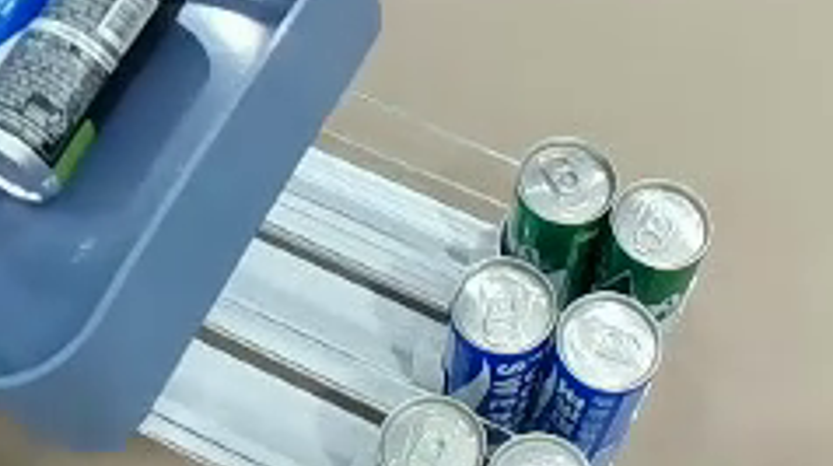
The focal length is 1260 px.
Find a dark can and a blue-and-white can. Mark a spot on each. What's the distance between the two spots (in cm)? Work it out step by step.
Dark can: at (428, 443), depth ≈ 58.9 cm
Blue-and-white can: at (610, 338), depth ≈ 58.5 cm
Offset across the image ≈ 10.0 cm
Depth offset = 58.9 - 58.5 = 0.4 cm
Straight-line distance = √(offset across the image² + depth offset²) = √(10.0² + 0.4²) = 10.0 cm
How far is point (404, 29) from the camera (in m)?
0.83
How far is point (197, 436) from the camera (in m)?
0.72
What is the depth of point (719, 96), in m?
0.80
